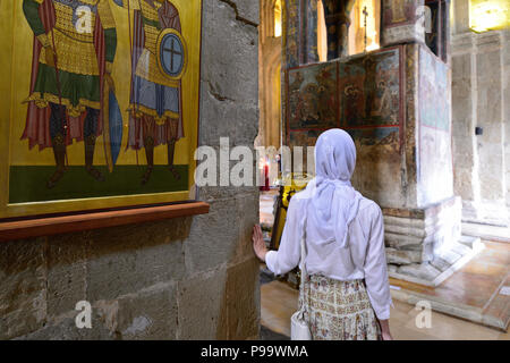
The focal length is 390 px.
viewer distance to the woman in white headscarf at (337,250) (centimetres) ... 168.6
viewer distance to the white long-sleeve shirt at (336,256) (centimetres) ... 169.0
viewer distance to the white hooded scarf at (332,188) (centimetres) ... 174.6
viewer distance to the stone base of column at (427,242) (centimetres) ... 428.6
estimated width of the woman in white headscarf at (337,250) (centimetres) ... 53.9
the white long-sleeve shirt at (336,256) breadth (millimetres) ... 483
